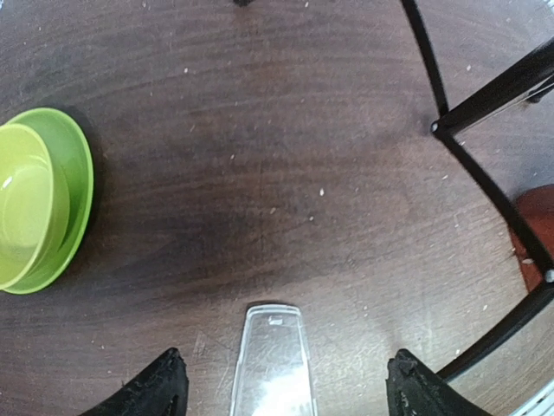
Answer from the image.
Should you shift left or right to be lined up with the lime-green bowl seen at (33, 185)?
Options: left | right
left
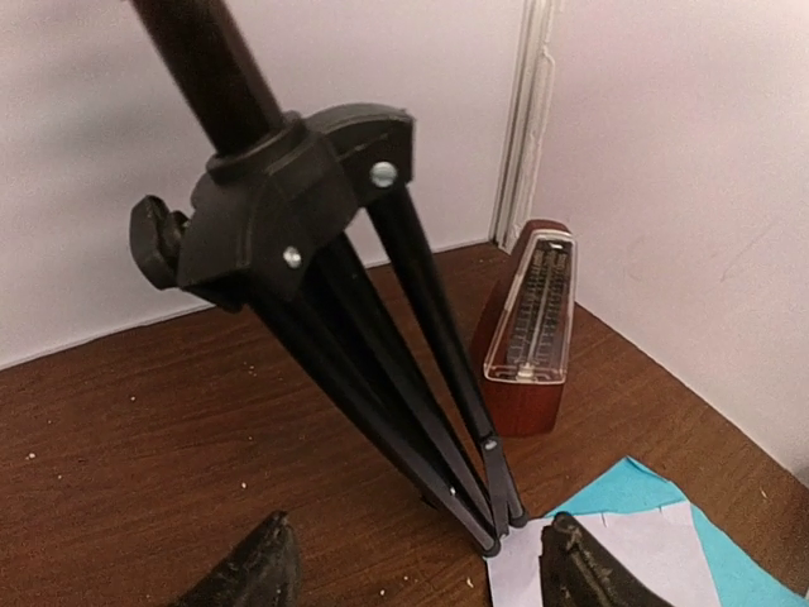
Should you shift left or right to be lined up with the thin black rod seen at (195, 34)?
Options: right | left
left
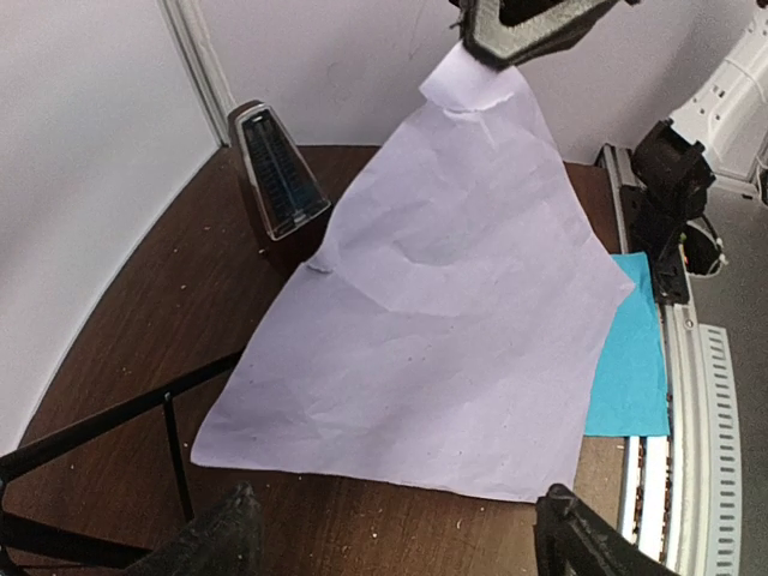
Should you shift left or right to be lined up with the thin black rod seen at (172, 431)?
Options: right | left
left
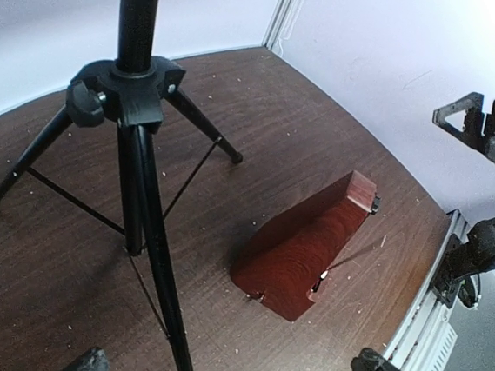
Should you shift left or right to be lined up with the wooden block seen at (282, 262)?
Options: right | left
right
